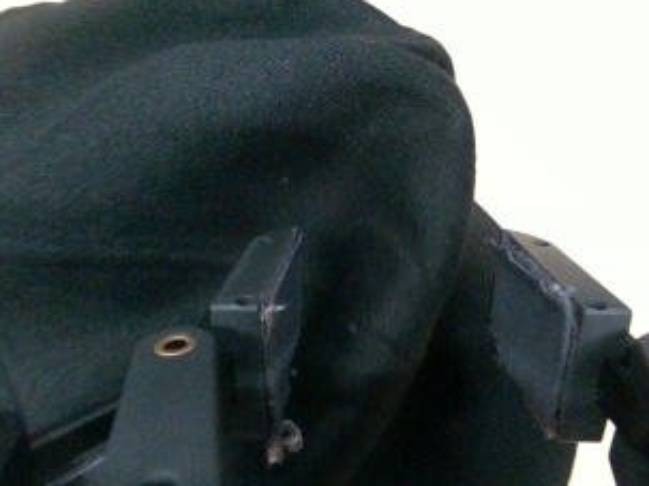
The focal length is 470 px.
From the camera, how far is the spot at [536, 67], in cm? 21.7 cm.
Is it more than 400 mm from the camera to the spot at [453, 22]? Nope.
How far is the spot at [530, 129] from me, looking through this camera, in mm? 202 mm.
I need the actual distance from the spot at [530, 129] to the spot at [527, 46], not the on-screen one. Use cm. 5.1 cm.
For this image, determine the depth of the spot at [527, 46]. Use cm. 22.3 cm.
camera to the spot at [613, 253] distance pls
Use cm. 17.6 cm.
